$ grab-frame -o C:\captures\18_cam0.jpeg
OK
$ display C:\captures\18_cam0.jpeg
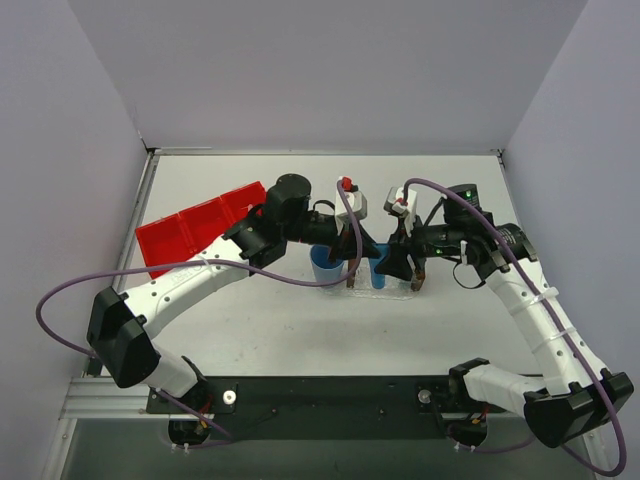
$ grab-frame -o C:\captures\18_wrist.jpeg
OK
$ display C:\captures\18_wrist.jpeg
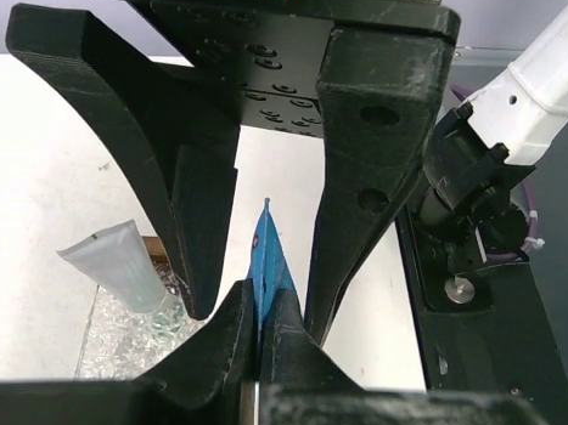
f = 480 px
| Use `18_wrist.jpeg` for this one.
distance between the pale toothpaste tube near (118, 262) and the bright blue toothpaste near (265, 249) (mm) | 211 |
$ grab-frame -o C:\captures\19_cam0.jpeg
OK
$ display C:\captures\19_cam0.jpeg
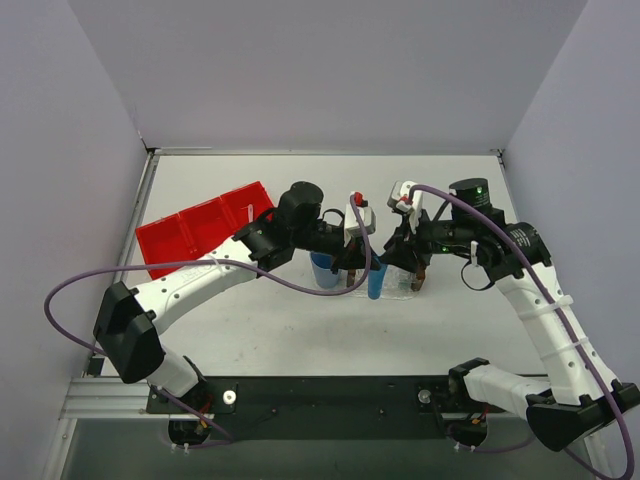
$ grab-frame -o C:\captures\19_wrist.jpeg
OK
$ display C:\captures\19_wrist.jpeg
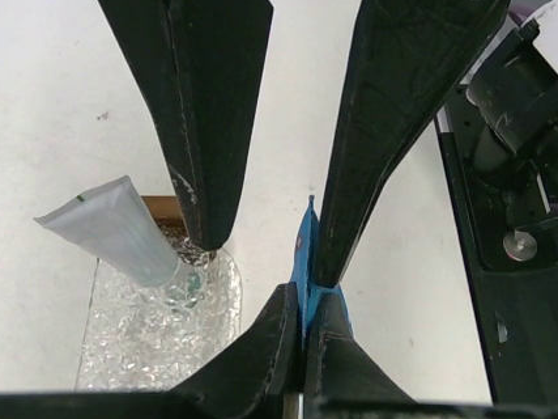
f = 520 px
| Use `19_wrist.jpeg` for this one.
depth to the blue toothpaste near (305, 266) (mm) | 127 |
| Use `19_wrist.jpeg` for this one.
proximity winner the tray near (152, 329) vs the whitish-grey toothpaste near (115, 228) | whitish-grey toothpaste |
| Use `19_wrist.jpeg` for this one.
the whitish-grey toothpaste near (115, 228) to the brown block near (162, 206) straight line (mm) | 81 |
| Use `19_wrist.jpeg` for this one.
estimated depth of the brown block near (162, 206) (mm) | 365 |
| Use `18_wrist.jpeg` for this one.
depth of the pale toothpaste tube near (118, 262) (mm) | 309 |
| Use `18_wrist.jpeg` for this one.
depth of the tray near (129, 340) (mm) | 424 |
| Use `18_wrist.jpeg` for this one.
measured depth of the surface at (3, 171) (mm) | 515 |
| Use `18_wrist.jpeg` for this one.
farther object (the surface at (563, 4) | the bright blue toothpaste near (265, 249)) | surface at (563, 4) |
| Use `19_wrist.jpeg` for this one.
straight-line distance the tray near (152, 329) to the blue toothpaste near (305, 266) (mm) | 307 |
